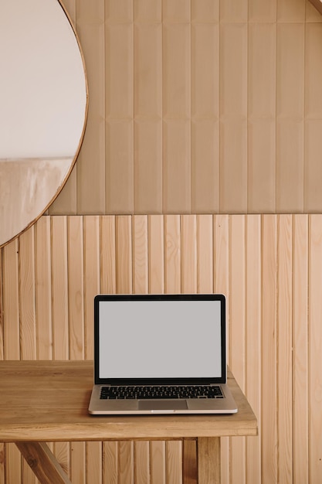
Guess how far the laptop trackpad is from the lens. Answer in m.
1.69 m
Guess how far the blank white laptop screen is from the lens. Answer in m.
1.84 m
Guess how far the laptop keyboard is from the lens. Answer in m.
1.76 m
Guess how far the wooden table leg at pixel <208, 460> is from the lens. Answer in m.
1.66 m
